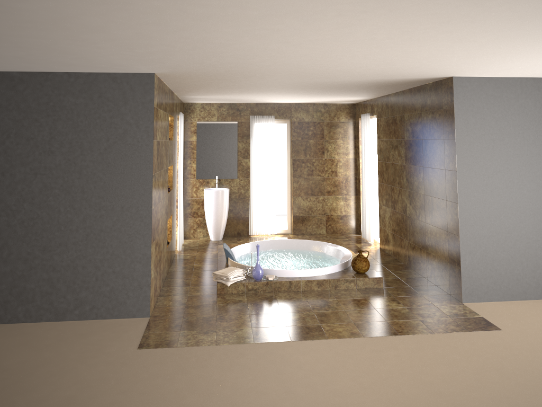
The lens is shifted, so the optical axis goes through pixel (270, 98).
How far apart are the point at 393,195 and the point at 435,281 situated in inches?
62.3

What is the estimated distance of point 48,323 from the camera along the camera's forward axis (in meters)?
4.51

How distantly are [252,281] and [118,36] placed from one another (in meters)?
3.51

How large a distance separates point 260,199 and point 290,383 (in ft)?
17.2

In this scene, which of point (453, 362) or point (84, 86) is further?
point (84, 86)

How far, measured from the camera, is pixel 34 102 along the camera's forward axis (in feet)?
15.5

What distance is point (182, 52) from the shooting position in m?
3.74

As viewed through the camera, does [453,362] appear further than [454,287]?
No

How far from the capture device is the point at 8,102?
4.68m

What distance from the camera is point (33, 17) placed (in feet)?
8.75

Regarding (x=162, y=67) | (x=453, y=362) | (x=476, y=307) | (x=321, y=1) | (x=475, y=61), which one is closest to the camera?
(x=321, y=1)

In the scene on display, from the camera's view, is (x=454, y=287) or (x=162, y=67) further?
(x=454, y=287)

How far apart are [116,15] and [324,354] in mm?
3167

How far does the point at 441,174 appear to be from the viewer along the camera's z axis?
18.0 feet

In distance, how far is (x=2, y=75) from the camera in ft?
15.4

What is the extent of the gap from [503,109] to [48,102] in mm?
5000

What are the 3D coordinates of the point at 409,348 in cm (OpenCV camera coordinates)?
(119, 215, 393)

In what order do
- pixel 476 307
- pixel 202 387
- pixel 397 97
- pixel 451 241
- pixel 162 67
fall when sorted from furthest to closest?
1. pixel 397 97
2. pixel 451 241
3. pixel 476 307
4. pixel 162 67
5. pixel 202 387

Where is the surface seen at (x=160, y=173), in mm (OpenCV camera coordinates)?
(-1299, 880, 5385)

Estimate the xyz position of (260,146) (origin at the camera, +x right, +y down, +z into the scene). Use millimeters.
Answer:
(-196, 910, 8708)

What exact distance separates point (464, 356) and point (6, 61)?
470 cm

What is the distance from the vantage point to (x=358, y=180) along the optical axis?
28.9ft

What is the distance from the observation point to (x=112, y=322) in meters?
4.52
